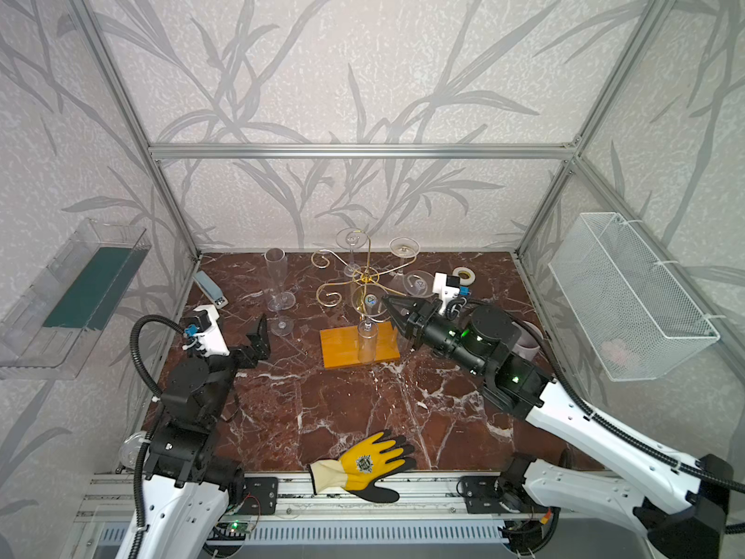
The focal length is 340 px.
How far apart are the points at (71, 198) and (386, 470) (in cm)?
89.6
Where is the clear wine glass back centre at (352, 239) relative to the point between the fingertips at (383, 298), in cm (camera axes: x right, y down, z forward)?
-5.5, -12.7, 14.5
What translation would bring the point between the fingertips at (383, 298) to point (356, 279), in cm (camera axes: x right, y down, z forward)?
-4.6, -3.5, 9.4
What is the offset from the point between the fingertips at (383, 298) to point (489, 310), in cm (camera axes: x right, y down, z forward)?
14.1, 1.2, -13.8
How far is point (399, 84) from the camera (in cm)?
86.0
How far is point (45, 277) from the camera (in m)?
0.658
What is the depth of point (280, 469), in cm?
79.1
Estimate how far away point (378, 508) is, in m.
0.741
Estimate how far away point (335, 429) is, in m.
0.850
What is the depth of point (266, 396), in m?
0.904
